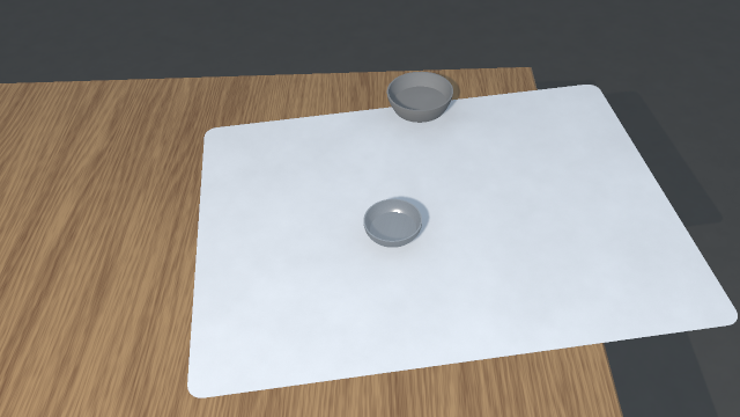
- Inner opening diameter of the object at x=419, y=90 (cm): 6.5
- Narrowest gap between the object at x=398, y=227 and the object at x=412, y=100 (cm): 12.0
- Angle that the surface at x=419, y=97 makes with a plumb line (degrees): 90
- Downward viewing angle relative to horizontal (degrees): 46
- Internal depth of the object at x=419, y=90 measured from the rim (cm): 1.5
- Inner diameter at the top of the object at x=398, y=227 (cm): 4.8
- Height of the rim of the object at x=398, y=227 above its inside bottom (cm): 1.2
